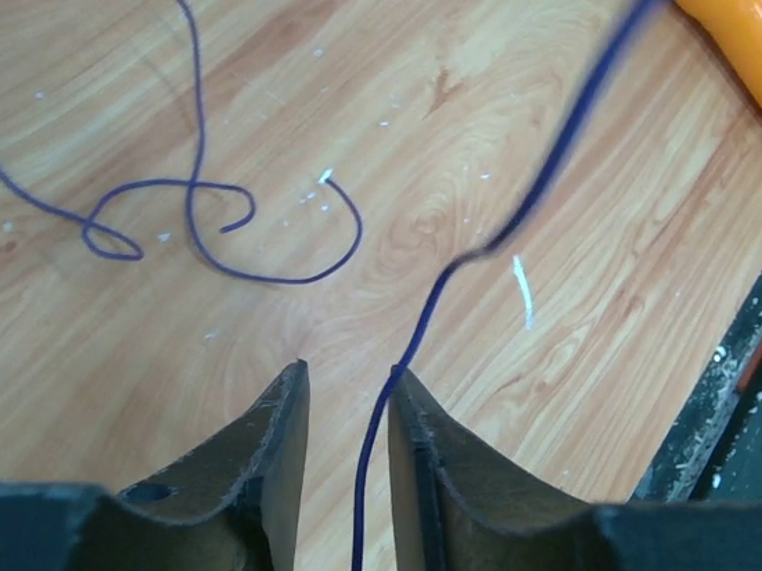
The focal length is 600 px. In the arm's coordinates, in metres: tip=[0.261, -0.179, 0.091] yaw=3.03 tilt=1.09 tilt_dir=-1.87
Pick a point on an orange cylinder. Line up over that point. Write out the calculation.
Orange cylinder: at (732, 0)
Where the gripper would land: (271, 387)
Error right in the image: about 0.232 m
Error up in the image: about 0.206 m
Image right, in the arm's axes = (cos(yaw), sin(yaw)) = (cos(3.03), sin(3.03)) = (-0.994, 0.111)
Image up, in the arm's axes = (-sin(yaw), cos(yaw)) = (-0.111, -0.994)
Move = error right * image right + error up * image up = 0.232 * (-0.994, 0.111) + 0.206 * (-0.111, -0.994) = (-0.253, -0.179) m
New position = tip + move = (0.261, -0.179) + (-0.253, -0.179) = (0.008, -0.358) m
Length of the move = sqrt((-0.253)^2 + (-0.179)^2) = 0.310 m
Lined up before moving (within 0.02 m)? 0.310 >= 0.02, so no
